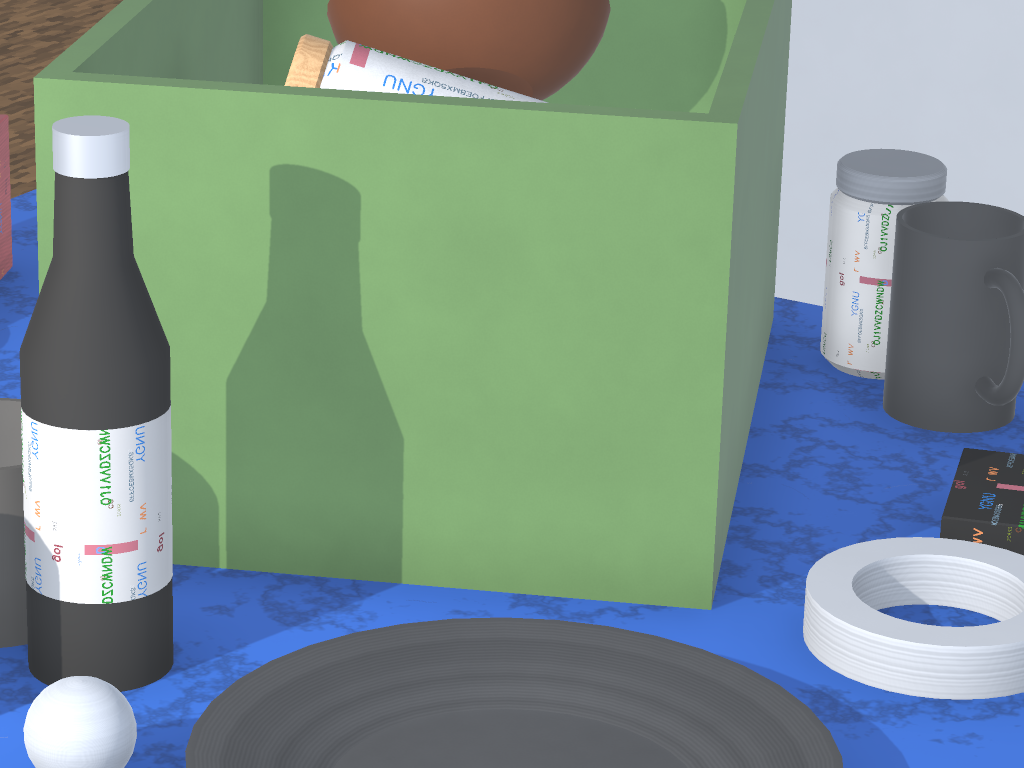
Tell which is farther away: the bottle located at [96, 433] or point [587, 99]. Use a full sentence.
In this photo, of the bottle located at [96, 433] and point [587, 99], the more distant one is point [587, 99].

Report the depth value at the mug located at [956, 317]. (Unit: feet) Use a full sentence.
The mug located at [956, 317] sits 5.1 feet from the camera.

camera to the ball located at [80, 725] distance pls
(Unit: feet) Use a full sentence.
The distance between the lens and the ball located at [80, 725] is 3.9 feet.

How far away does point [723, 698] sit from the point where this was shot (feet)? Use a full sentence.
The picture puts point [723, 698] at a depth of 4.1 feet.

How far away does point [639, 150] sit from the point where this was shot (feet)? Use a full sentence.
As far as I can tell, point [639, 150] is 4.3 feet from the camera.

How far from the mug located at [956, 317] is the ball located at [80, 725] (feet)? Use a full sentence.
A string stretched from the ball located at [80, 725] to the mug located at [956, 317] would measure 1.9 feet.

